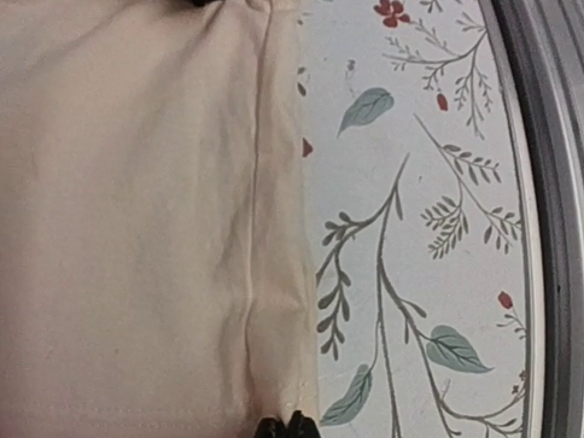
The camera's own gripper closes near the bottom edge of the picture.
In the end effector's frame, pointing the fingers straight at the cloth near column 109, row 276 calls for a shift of 5.5 cm to the left and 2.2 cm up.
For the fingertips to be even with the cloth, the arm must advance 3.8 cm.
